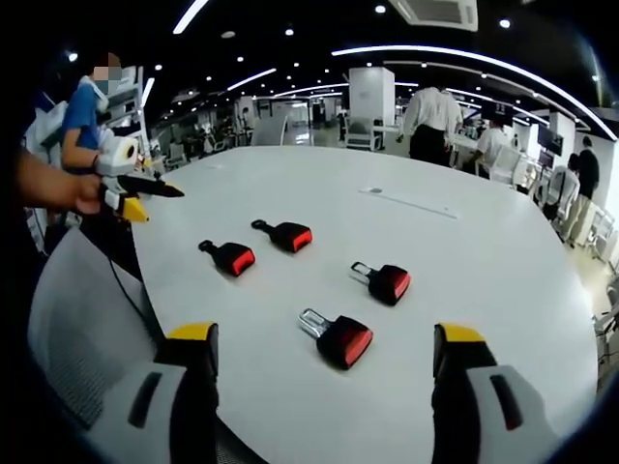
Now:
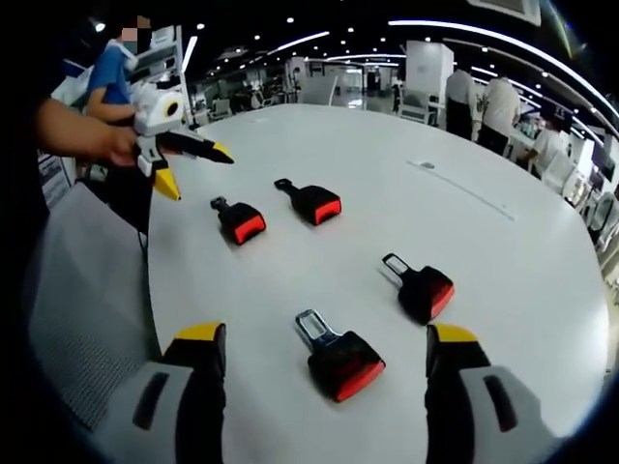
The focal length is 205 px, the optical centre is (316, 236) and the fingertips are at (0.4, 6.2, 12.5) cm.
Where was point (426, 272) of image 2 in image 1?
[385, 269]
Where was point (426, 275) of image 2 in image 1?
[385, 271]
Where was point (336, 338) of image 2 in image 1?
[331, 323]
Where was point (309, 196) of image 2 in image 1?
[284, 231]
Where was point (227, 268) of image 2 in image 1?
[230, 294]
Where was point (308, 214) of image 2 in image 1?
[286, 245]
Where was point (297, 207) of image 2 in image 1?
[276, 241]
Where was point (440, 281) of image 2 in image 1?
[397, 273]
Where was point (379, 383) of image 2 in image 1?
[372, 348]
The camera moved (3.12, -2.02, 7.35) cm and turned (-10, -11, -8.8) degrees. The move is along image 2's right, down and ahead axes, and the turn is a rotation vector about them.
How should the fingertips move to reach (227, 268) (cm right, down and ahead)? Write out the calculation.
In image 1: (230, 294)
Lens distortion: small
Without the rotation = (230, 294) rotated by (10, 11, 8.8) degrees = (270, 245)
Shift in x = 270 - 227 = 43 px
Pixels from centre = 270 - 316 = -46 px
Depth = (focal length * move right - pixels from centre * move ahead) / shift = (205 * 3.12 - (-46) * 7.35) / 43 = (639.6 - (-338.1)) / 43 = 977.7 / 43 = 22.7 cm
Right of the camera ≈ -10.7 cm
Down from the camera ≈ 3.8 cm
From the fingertips = (right, down, depth) - fingertips = (-10.7, 3.8, 22.7) - (0.4, 6.2, 12.5) = (-11.1, -2.4, 10.2) cm
Between the fingers? no
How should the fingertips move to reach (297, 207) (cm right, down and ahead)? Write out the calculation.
In image 1: (276, 241)
Lens distortion: small
Without the rotation = (276, 241) rotated by (10, 11, 8.8) degrees = (318, 202)
Shift in x = 318 - 297 = 21 px
Pixels from centre = 318 - 316 = 2 px
Depth = (focal length * move right - pixels from centre * move ahead) / shift = (205 * 3.12 - 2 * 7.35) / 21 = (639.6 - 14.7) / 21 = 624.9 / 21 = 29.8 cm
Right of the camera ≈ -2.9 cm
Down from the camera ≈ -4.3 cm
From the fingertips = (right, down, depth) - fingertips = (-2.9, -4.3, 29.8) - (0.4, 6.2, 12.5) = (-3.3, -10.5, 17.3) cm
Between the fingers? no
